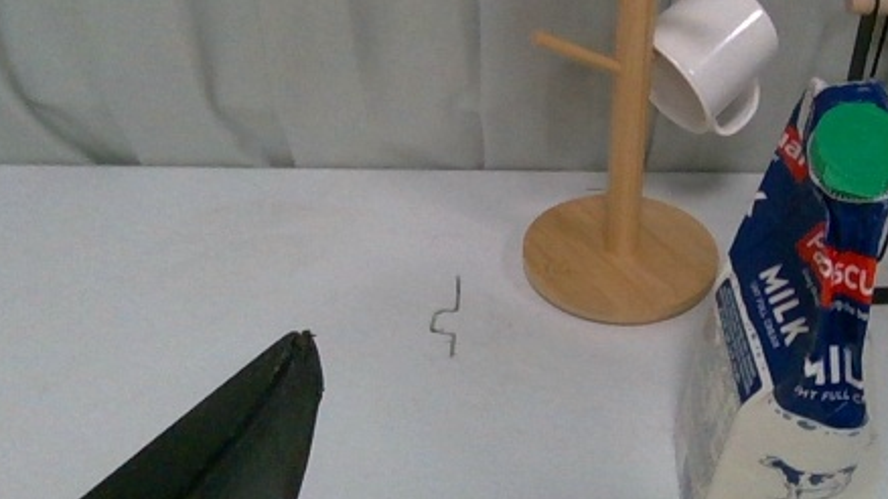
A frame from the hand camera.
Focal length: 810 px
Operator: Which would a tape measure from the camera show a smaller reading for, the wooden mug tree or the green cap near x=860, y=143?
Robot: the green cap
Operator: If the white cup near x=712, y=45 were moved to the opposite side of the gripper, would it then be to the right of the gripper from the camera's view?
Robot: no
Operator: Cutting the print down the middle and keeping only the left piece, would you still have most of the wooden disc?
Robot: no
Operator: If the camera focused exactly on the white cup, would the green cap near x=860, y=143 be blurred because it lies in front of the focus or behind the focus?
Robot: in front of the focus
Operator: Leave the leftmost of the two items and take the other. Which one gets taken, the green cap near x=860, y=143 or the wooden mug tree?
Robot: the green cap
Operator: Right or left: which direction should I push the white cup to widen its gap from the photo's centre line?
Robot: right
